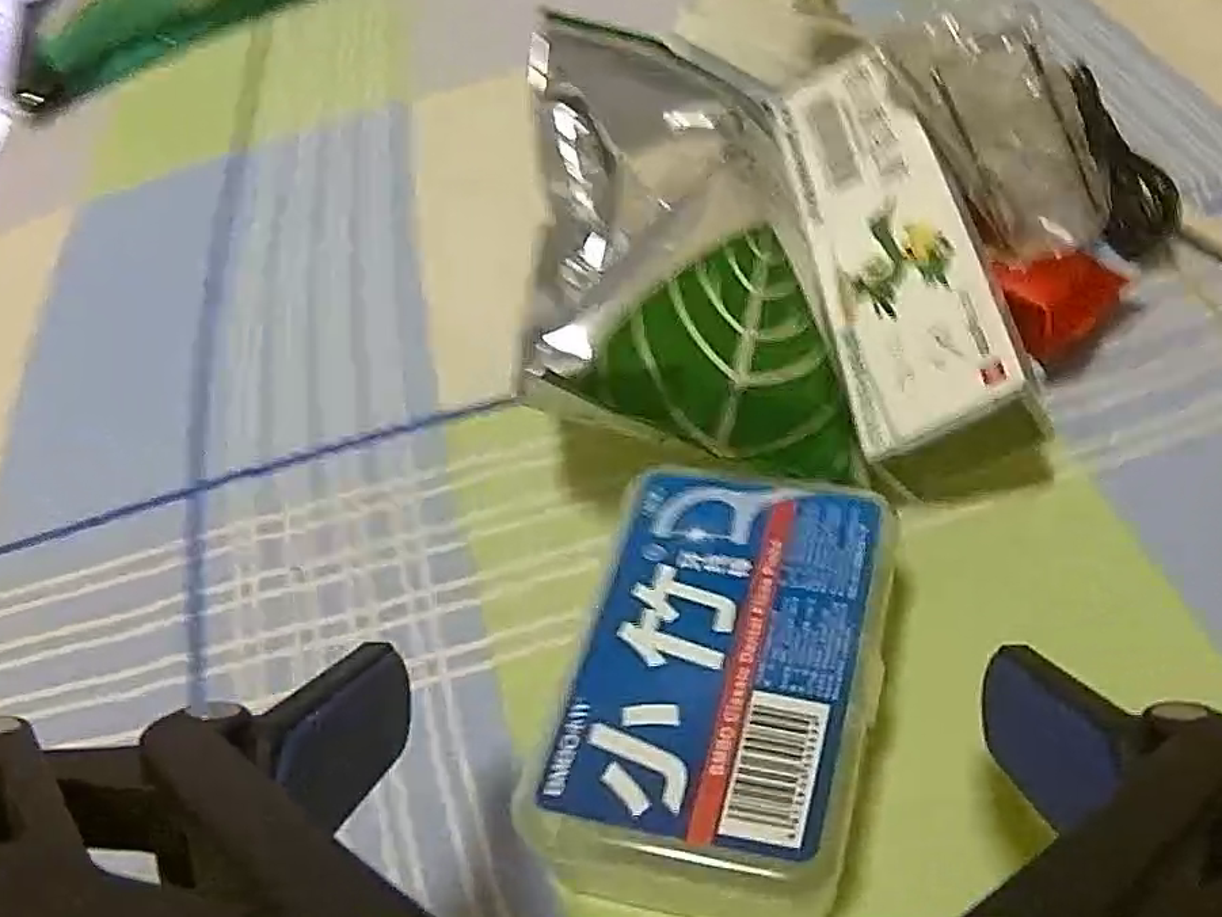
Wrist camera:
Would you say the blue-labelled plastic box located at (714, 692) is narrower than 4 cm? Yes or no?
no
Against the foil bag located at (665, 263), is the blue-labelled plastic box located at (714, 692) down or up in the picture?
down
